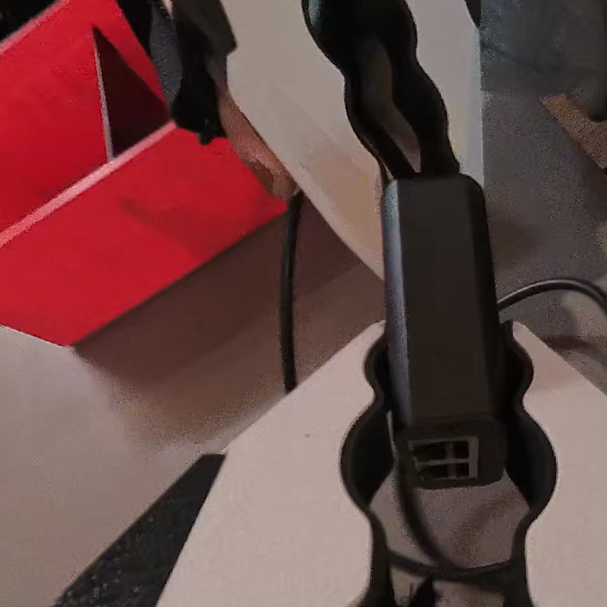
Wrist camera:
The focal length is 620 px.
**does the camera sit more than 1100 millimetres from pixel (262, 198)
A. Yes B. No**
B

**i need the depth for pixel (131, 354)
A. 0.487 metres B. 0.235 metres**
A

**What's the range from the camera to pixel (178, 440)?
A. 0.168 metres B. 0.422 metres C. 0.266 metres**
B

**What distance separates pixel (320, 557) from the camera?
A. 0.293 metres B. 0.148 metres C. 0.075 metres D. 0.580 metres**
C

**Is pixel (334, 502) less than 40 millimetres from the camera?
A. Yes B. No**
B

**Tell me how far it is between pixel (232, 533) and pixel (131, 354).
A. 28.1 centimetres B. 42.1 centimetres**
B

